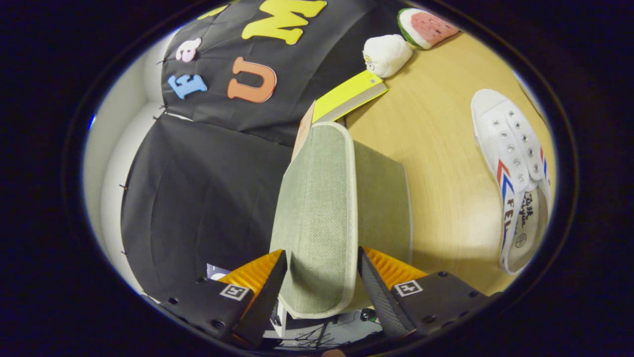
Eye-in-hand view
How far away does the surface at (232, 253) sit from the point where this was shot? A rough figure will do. 32 inches
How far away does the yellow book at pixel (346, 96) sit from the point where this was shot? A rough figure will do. 16 inches
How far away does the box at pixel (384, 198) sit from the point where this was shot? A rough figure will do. 8 inches
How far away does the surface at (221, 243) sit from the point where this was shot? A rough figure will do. 31 inches
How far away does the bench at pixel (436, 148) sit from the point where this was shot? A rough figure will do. 8 inches
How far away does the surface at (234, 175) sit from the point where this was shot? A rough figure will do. 36 inches
